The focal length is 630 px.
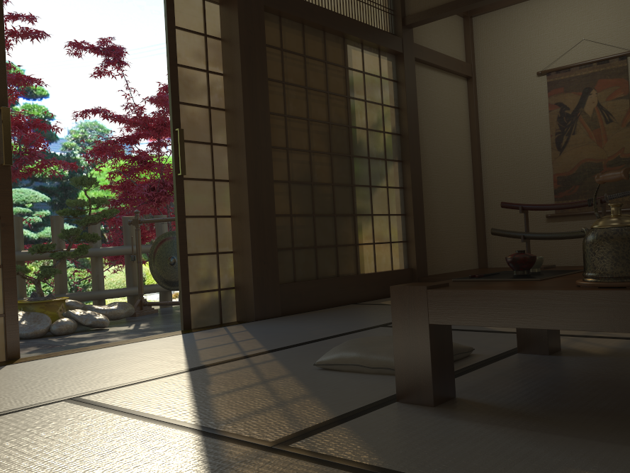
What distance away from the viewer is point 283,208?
4.65m

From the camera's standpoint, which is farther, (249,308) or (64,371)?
(249,308)

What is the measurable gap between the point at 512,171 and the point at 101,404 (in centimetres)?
549

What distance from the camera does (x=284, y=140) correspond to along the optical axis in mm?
4702

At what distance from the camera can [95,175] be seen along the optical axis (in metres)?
10.1

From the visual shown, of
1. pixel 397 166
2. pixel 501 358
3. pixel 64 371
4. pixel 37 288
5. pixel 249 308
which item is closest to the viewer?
pixel 501 358

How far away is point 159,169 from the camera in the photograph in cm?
787

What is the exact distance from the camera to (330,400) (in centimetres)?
197

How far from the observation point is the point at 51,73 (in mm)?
9770

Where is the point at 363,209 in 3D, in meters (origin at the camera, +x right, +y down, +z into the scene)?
(0.41, -0.23, 5.38)

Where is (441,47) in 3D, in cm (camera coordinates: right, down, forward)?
(132, -196, 651)

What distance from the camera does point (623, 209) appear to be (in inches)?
232

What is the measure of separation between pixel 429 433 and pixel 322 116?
3.77m

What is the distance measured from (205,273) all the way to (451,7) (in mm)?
3246

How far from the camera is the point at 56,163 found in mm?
6586

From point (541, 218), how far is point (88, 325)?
447cm

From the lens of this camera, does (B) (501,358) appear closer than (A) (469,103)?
Yes

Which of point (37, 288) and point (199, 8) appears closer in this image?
point (199, 8)

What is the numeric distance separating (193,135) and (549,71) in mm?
3953

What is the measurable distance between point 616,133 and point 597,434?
516 cm

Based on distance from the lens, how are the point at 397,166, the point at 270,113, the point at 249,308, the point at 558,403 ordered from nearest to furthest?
the point at 558,403 < the point at 249,308 < the point at 270,113 < the point at 397,166

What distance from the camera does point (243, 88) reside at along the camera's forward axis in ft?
14.1

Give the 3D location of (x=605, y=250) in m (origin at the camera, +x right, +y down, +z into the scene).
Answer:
(0.72, 0.04, 1.54)
